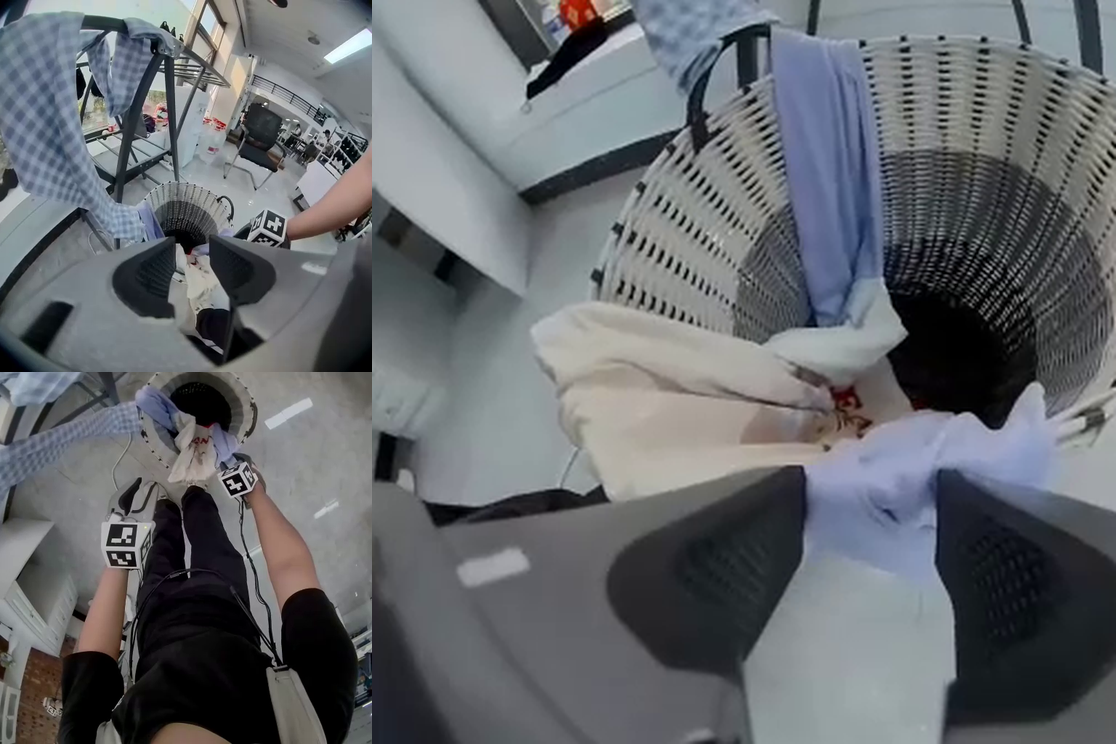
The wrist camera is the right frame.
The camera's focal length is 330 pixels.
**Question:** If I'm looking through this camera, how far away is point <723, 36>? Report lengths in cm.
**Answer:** 19.8 centimeters.

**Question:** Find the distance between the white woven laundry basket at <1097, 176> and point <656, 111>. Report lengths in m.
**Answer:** 1.109 meters.

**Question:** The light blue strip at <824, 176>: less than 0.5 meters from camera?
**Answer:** Yes.

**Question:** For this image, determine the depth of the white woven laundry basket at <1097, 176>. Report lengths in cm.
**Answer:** 14.6 centimeters.

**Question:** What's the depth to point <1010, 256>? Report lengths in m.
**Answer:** 0.326 meters.

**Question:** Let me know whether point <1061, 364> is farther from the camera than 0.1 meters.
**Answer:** Yes.

